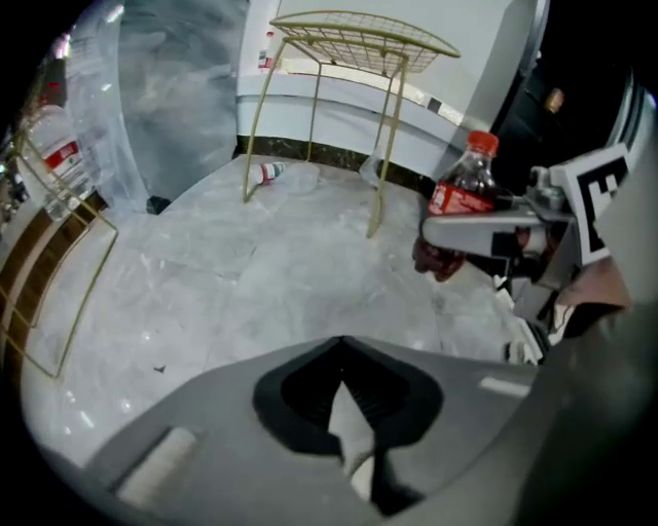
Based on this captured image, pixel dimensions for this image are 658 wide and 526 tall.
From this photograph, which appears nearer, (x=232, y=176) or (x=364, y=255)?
(x=364, y=255)

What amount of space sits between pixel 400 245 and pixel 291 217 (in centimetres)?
30.9

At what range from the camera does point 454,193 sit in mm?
108

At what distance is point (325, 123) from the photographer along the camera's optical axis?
0.549 m

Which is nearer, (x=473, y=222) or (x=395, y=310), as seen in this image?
(x=473, y=222)

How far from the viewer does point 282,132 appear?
576 mm

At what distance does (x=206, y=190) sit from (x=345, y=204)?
48.4 cm

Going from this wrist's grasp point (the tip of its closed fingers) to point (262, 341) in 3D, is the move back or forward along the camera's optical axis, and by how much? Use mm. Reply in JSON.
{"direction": "forward", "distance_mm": 100}

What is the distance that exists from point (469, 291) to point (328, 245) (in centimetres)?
41.6

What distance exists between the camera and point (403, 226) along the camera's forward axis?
1.576ft

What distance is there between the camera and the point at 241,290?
0.824ft

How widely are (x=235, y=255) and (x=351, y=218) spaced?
0.319 metres

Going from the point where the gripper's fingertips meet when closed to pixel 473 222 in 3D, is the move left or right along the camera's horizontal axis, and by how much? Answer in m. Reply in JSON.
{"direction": "right", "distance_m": 0.091}

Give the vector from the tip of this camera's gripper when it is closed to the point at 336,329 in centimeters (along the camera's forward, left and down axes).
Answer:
(13.6, 0.6, 6.0)

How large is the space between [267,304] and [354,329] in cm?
15.3

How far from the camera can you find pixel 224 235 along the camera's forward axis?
31.8 cm

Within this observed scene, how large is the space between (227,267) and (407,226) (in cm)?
52.0

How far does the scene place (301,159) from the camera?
67.8cm

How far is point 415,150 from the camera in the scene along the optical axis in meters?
0.586

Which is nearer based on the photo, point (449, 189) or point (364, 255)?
point (449, 189)

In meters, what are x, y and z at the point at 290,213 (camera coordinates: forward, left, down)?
(0.411, 0.125, -0.133)

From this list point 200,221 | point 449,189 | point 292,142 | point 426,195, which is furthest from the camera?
point 426,195

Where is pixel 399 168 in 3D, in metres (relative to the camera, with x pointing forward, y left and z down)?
(0.668, -0.314, -0.455)

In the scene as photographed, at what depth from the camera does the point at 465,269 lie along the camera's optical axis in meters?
0.416

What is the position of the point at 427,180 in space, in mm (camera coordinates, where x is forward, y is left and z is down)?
(682, -472, -419)

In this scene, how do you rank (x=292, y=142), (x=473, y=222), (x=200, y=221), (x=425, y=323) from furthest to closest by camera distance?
(x=292, y=142) → (x=200, y=221) → (x=425, y=323) → (x=473, y=222)

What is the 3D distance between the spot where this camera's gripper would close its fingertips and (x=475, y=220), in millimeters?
127
